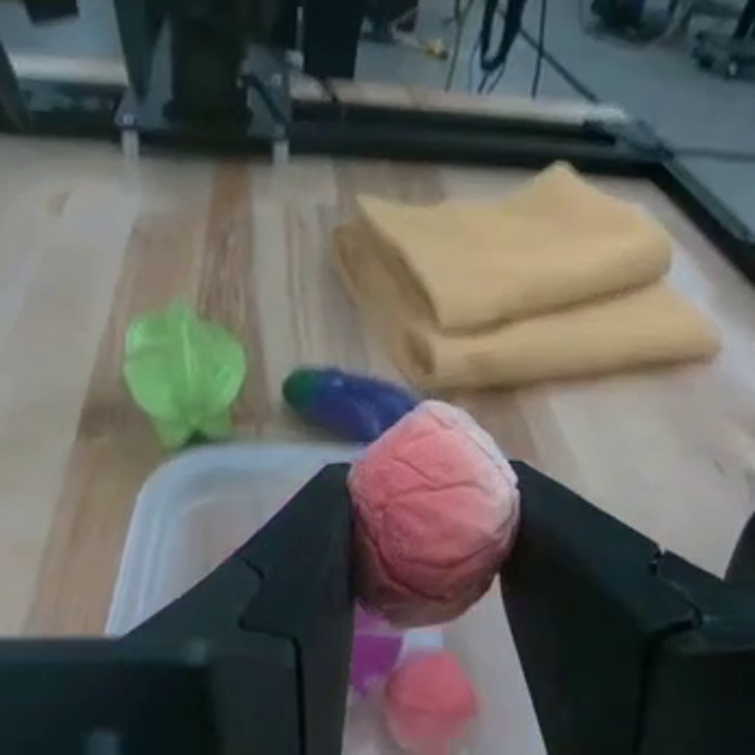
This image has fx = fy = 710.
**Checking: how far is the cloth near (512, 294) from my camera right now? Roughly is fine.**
Approximately 364 mm.

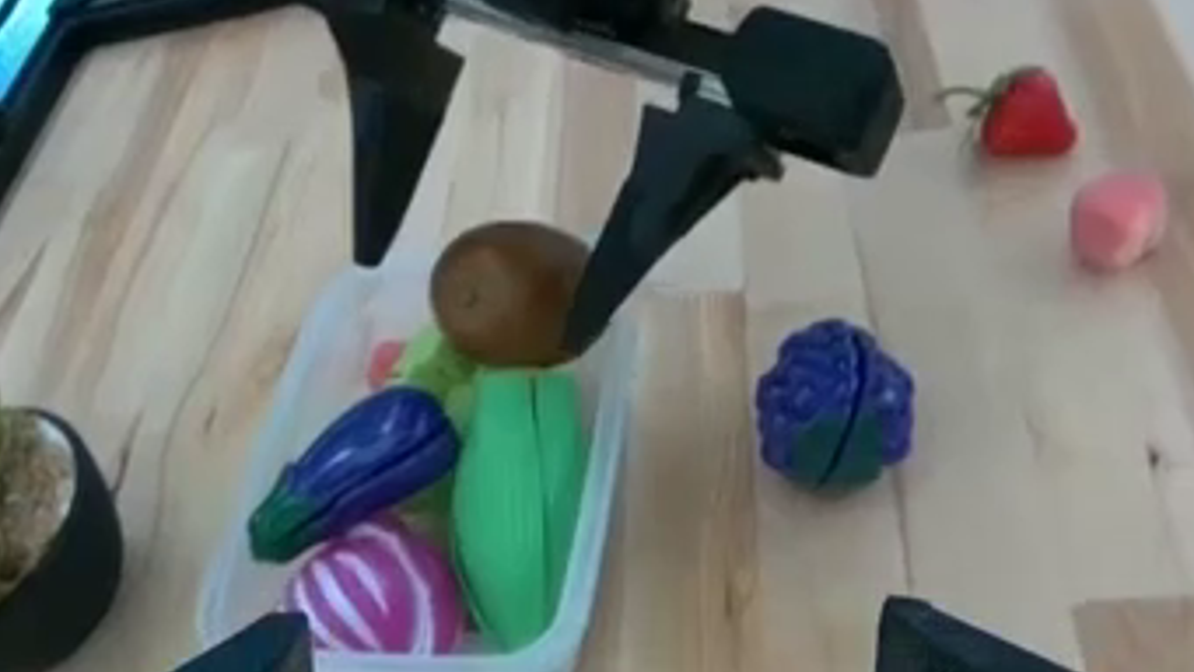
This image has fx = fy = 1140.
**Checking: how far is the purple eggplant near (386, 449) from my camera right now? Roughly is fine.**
Approximately 346 mm.

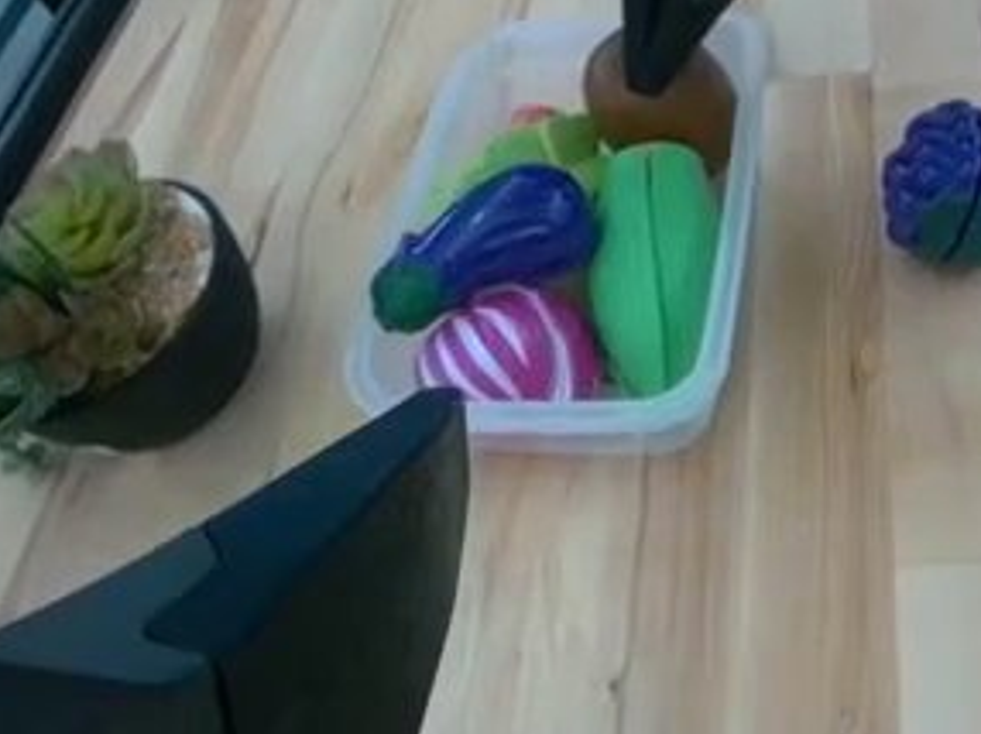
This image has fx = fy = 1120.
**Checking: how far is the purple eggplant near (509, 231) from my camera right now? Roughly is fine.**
Approximately 344 mm.

